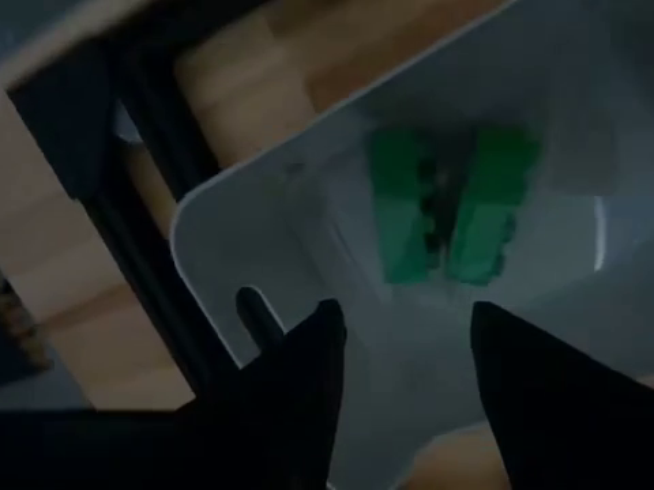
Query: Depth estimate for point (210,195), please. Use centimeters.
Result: Approx. 15.1 cm
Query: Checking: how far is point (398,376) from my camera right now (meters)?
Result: Approx. 0.234 m
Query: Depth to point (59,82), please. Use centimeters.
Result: Approx. 22.0 cm
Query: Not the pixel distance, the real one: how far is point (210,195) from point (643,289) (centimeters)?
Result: Approx. 18.7 cm
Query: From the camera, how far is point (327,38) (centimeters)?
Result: Approx. 19.8 cm
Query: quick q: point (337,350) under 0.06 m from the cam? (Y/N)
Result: N
